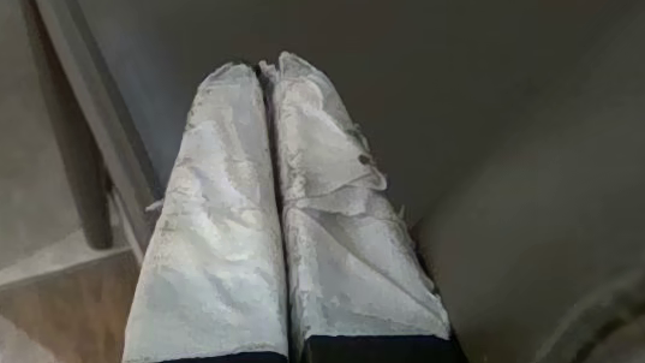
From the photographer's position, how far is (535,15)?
1.039ft

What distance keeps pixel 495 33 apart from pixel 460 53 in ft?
0.061

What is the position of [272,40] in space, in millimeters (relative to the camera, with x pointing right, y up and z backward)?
(-20, 54, -299)

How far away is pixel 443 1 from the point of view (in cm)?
31.6

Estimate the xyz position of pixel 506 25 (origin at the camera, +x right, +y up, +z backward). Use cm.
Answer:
(6.9, 6.0, -31.2)

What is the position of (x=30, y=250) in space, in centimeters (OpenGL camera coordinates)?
(-33.1, -7.9, -85.5)

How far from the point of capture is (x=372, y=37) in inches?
11.84

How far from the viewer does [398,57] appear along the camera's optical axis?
29.8 centimetres

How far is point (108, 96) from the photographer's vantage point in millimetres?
277

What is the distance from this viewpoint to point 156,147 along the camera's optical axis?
0.883ft

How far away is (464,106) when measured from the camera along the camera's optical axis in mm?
293

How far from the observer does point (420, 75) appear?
296 mm

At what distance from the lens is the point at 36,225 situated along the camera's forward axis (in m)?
0.871
